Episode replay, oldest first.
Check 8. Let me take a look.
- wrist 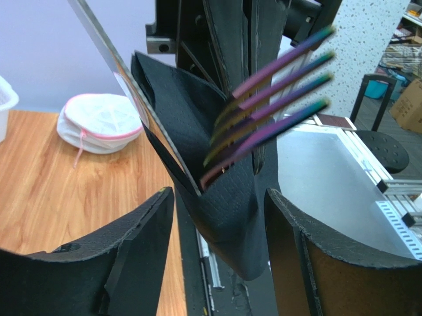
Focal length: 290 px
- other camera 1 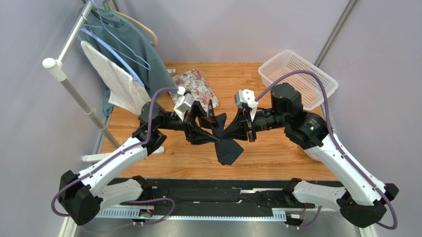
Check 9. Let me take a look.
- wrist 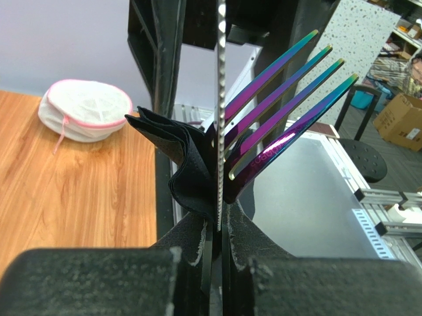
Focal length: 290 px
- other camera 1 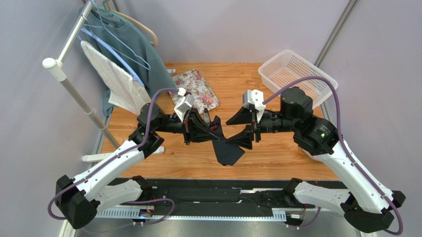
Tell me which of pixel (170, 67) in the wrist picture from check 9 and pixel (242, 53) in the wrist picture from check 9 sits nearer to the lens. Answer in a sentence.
Between pixel (170, 67) in the wrist picture from check 9 and pixel (242, 53) in the wrist picture from check 9, the lens is nearest to pixel (170, 67) in the wrist picture from check 9.

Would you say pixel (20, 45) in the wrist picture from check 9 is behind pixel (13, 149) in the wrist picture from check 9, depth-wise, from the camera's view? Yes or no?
Yes

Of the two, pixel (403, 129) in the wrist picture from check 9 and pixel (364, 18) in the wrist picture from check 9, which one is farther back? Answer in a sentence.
Between pixel (403, 129) in the wrist picture from check 9 and pixel (364, 18) in the wrist picture from check 9, the object deeper in the scene is pixel (403, 129) in the wrist picture from check 9.

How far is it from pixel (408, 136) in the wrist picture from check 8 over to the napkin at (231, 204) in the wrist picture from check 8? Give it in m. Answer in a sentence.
The distance of pixel (408, 136) in the wrist picture from check 8 from the napkin at (231, 204) in the wrist picture from check 8 is about 3.5 m.

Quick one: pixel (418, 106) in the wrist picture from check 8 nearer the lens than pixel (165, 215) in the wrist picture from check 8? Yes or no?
No

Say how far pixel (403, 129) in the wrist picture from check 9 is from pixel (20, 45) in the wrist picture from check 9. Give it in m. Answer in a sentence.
Pixel (20, 45) in the wrist picture from check 9 lies at a distance from pixel (403, 129) in the wrist picture from check 9 of about 3.5 m.

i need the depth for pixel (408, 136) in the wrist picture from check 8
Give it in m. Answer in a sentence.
In camera coordinates, pixel (408, 136) in the wrist picture from check 8 has a depth of 2.9 m.

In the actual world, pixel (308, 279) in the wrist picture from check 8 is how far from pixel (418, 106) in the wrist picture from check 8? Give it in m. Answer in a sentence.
The distance separating pixel (308, 279) in the wrist picture from check 8 and pixel (418, 106) in the wrist picture from check 8 is roughly 3.6 m.

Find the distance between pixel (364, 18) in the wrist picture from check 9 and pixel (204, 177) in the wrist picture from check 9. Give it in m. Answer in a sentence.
The direct distance between pixel (364, 18) in the wrist picture from check 9 and pixel (204, 177) in the wrist picture from check 9 works out to 2.6 m.

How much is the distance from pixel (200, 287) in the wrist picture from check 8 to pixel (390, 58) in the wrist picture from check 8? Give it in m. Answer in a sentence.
Going straight from pixel (200, 287) in the wrist picture from check 8 to pixel (390, 58) in the wrist picture from check 8 covers 4.0 m.

